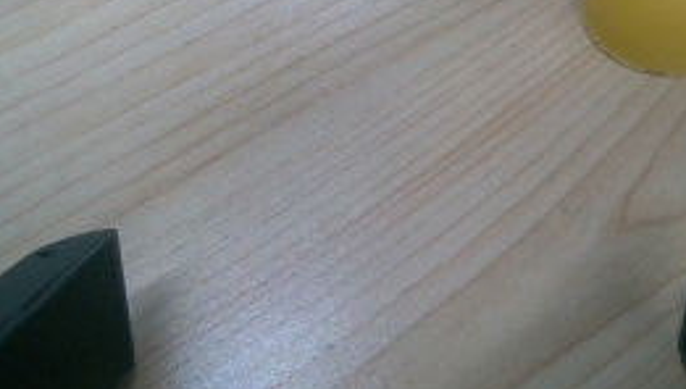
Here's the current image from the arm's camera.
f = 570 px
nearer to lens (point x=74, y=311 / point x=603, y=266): point x=74, y=311
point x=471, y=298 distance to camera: 10 centimeters
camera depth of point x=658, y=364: 10 centimeters
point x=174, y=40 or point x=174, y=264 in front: point x=174, y=264
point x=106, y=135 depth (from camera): 12 centimeters
